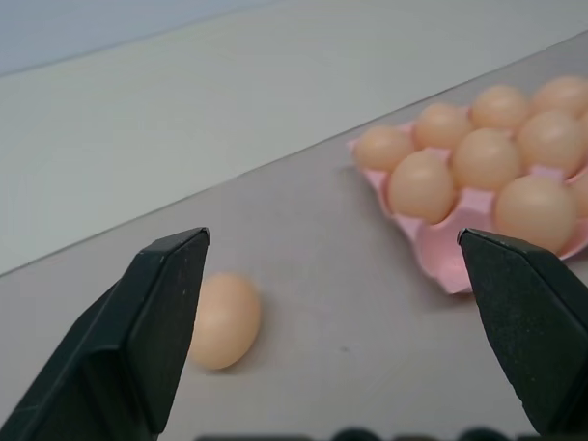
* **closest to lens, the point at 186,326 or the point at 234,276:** The point at 186,326.
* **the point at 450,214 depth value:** 216 mm.
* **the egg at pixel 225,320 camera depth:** 175 mm.
